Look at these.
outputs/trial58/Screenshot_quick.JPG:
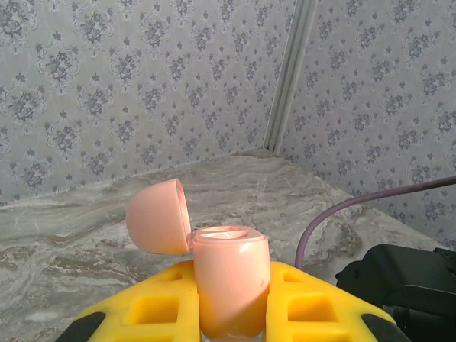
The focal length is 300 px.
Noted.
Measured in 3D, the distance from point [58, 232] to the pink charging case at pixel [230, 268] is 19.3 inches.
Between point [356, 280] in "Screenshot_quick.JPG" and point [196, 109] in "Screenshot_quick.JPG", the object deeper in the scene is point [196, 109] in "Screenshot_quick.JPG".
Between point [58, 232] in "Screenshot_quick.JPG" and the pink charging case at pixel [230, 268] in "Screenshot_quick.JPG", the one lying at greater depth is point [58, 232] in "Screenshot_quick.JPG".
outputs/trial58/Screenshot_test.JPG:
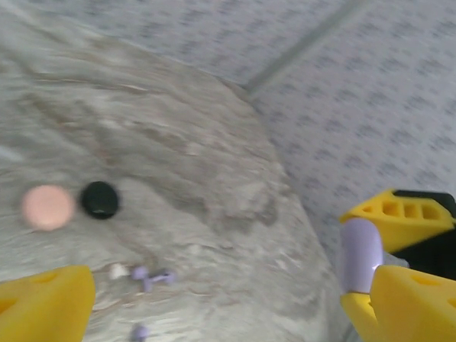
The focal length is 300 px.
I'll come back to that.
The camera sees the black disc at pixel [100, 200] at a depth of 14.0 inches.
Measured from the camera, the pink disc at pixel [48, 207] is 12.1 inches away.
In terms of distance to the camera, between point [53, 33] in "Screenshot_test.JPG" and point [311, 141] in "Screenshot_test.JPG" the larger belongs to point [311, 141] in "Screenshot_test.JPG".
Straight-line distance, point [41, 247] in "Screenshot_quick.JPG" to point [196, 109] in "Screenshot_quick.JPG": 17.2 inches.
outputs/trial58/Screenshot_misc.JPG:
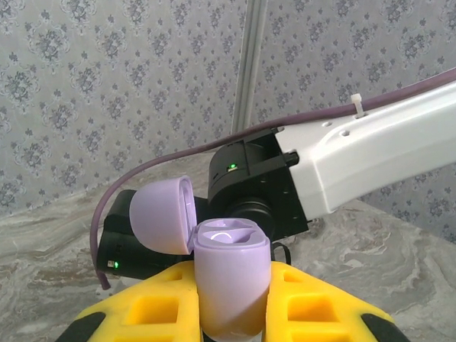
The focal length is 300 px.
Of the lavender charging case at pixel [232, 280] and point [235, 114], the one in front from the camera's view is the lavender charging case at pixel [232, 280].
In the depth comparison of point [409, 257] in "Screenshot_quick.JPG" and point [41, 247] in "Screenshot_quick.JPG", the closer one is point [409, 257] in "Screenshot_quick.JPG".
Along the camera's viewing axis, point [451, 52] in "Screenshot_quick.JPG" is 23.6 inches out.
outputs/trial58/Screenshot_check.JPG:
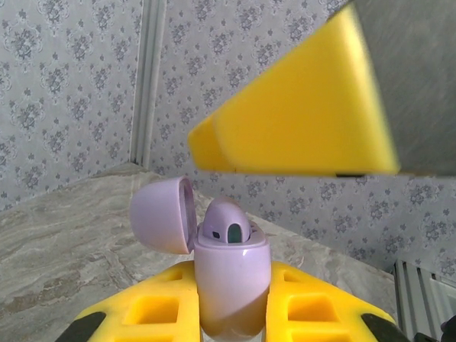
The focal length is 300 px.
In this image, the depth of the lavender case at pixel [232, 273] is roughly 2.7 inches.
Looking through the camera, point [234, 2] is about 26.2 inches away.
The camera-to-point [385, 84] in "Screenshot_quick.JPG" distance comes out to 27.7 inches.
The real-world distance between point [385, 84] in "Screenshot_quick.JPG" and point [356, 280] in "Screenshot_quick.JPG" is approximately 25.1 inches.
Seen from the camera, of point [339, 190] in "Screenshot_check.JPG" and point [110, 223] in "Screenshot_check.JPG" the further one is point [339, 190] in "Screenshot_check.JPG".
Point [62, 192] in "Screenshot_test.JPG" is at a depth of 12.8 inches.
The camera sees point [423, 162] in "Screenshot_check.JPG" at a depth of 2.5 inches.
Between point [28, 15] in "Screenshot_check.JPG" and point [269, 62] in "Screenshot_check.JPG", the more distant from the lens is point [269, 62] in "Screenshot_check.JPG".
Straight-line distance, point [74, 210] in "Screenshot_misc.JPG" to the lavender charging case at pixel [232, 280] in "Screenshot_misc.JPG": 23.6 inches.
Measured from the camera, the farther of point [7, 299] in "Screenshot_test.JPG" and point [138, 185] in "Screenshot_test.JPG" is point [138, 185] in "Screenshot_test.JPG".
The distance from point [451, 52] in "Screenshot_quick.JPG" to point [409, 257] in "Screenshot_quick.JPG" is 23.8 inches.
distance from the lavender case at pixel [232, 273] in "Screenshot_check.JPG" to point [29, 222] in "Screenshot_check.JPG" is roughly 23.5 inches
